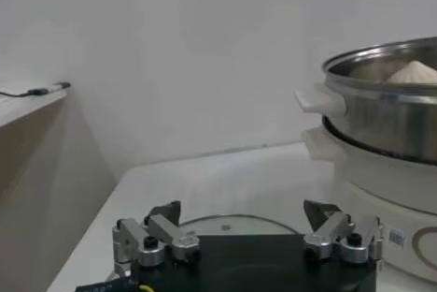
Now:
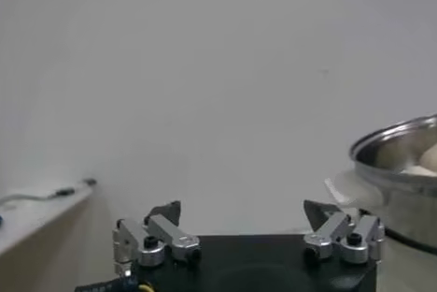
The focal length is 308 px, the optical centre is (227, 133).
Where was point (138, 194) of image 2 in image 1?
[113, 101]
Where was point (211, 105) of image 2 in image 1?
[192, 14]
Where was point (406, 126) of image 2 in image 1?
[381, 49]
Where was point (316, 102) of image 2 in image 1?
[298, 21]
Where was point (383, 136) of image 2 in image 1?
[357, 56]
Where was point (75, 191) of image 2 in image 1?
[48, 92]
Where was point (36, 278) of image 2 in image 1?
[12, 175]
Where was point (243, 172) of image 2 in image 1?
[219, 87]
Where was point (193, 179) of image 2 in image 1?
[169, 90]
